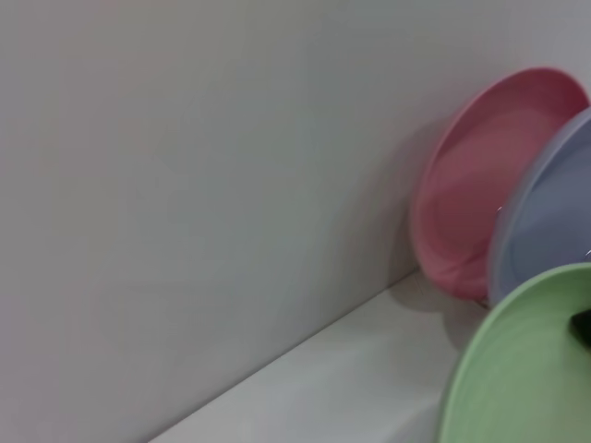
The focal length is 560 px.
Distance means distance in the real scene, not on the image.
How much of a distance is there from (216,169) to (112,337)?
0.435ft

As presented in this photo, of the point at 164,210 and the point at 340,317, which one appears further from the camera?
the point at 340,317

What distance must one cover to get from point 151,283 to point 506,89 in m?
0.306

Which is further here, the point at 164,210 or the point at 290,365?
the point at 290,365

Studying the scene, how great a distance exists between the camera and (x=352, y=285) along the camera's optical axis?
506mm

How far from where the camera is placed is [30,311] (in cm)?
33.1

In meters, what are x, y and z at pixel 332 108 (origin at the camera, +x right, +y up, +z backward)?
(0.030, 0.079, -0.382)

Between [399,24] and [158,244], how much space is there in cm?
21.5

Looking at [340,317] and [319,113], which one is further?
[340,317]

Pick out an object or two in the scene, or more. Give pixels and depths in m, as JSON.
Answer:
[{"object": "pink plate", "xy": [479, 184], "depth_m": 0.481}]

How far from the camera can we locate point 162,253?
0.363 m

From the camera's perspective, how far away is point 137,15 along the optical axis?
0.278 meters

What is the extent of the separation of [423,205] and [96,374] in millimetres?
273

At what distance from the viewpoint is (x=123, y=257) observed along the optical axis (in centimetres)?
34.8

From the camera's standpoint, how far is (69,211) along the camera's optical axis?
314mm

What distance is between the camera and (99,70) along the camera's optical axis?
283 mm

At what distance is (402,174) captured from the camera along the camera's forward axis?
47.1 centimetres

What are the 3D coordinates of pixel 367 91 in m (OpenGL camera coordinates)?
(0.054, 0.092, -0.393)
